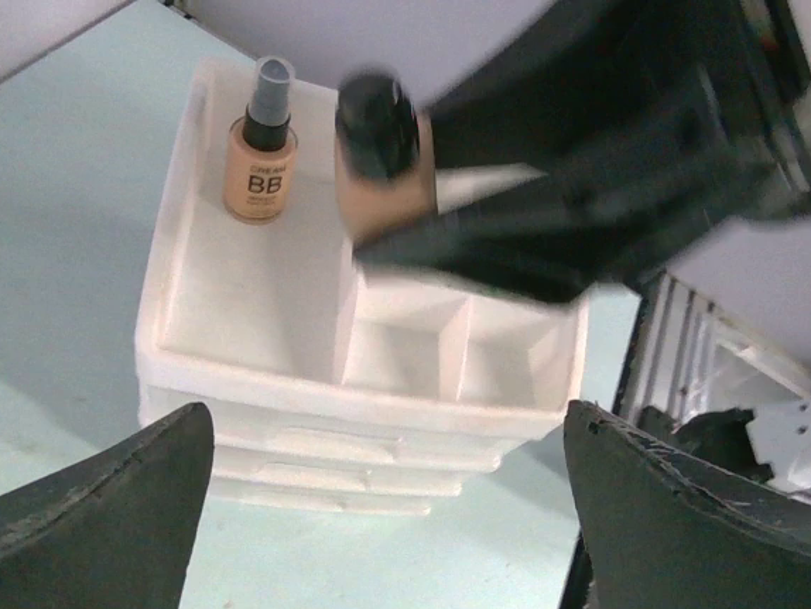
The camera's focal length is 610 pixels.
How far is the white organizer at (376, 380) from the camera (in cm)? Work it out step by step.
Actual size: about 23.1 cm
Edge pixels: (148, 261), (581, 365)
Size in pixels = sqrt((581 - 148)^2 + (365 - 261)^2) = 445 px
Depth = focal length * actual size / size in pixels = 610 * 23.1 / 445 = 31.7 cm
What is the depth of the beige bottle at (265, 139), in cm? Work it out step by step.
Actual size: about 3.5 cm
Edge pixels: (228, 136), (296, 143)
Size in pixels = sqrt((296 - 228)^2 + (143 - 136)^2) = 68 px
Depth = focal length * actual size / size in pixels = 610 * 3.5 / 68 = 31.4 cm
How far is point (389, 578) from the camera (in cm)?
49.0
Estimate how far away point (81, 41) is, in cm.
65.2
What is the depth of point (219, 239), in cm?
34.5
